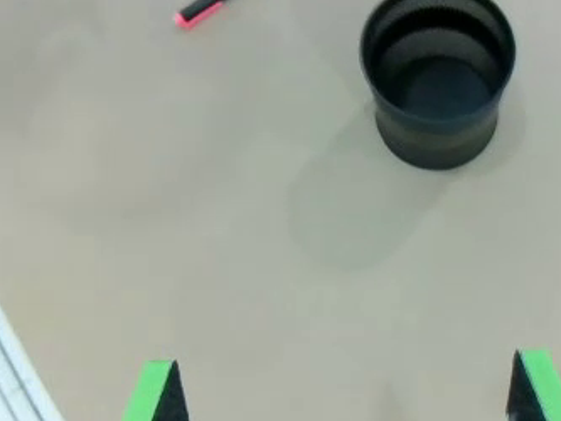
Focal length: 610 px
What's the camera depth reading for the pen holder at (438, 96)? A rough figure will do.
Answer: roughly 394 millimetres
How big is the depth gap between the spot at pixel (31, 44) and the spot at pixel (445, 27)? A rough figure will do.
Answer: roughly 139 millimetres
Please tell me whether the spot at pixel (302, 54) or the spot at pixel (432, 351) is farther from the camera.
Answer: the spot at pixel (302, 54)
What is the true 3D distance from the spot at pixel (432, 351) to the pen holder at (438, 96)? A rough figure will do.
Answer: roughly 167 millimetres
How far are the spot at pixel (302, 54) and the spot at pixel (31, 44) from each other? A rough figure will do.
Answer: roughly 247 millimetres
